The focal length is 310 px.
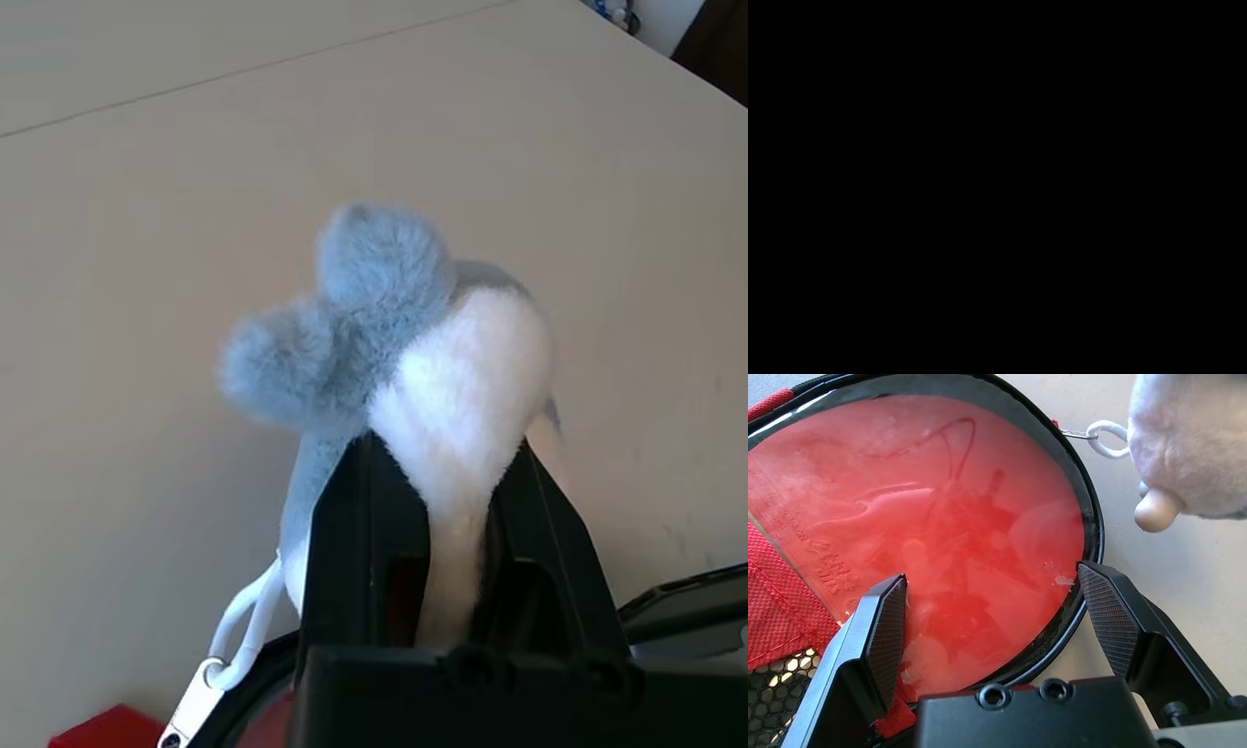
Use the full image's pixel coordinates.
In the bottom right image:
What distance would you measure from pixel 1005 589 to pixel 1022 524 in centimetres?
3.4

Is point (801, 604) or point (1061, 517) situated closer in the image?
point (801, 604)

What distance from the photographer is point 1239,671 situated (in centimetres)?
15.4

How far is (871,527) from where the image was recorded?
0.126 metres

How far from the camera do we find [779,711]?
0.096m

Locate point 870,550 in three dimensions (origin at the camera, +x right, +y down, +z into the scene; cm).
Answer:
(-4.9, -0.4, 12.2)

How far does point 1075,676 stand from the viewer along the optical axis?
138 mm

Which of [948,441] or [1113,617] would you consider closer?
[1113,617]

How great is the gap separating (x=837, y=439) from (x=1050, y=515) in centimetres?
10.6

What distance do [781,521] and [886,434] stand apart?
0.206 ft

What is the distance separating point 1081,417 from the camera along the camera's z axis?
197 millimetres

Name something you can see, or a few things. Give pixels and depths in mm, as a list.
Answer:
- ping-pong paddle (942, 530): 135 mm

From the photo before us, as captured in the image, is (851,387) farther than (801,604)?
Yes

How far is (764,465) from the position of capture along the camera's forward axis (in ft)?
0.410

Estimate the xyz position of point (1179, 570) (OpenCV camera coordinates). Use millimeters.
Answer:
(103, 6, 168)

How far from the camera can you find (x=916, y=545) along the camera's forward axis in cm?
12.9

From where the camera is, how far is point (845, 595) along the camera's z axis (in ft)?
0.370

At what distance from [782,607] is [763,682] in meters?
0.024
